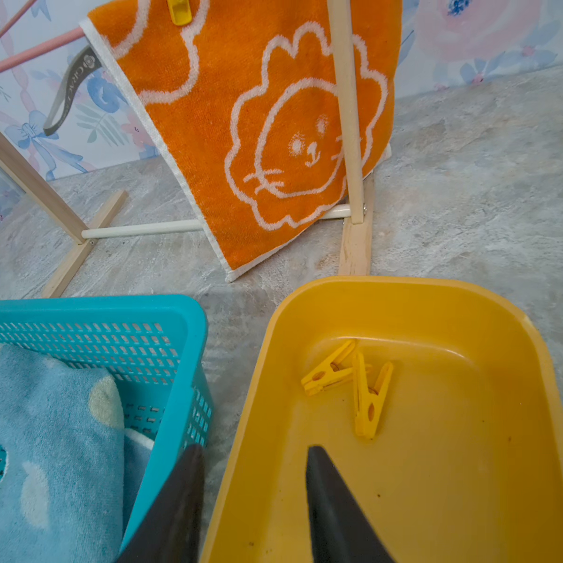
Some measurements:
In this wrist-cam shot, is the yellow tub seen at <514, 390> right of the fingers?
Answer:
Yes.
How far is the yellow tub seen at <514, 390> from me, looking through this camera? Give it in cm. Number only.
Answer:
19.3
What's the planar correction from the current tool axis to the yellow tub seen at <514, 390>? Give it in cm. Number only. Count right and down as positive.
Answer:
15.4, 5.4
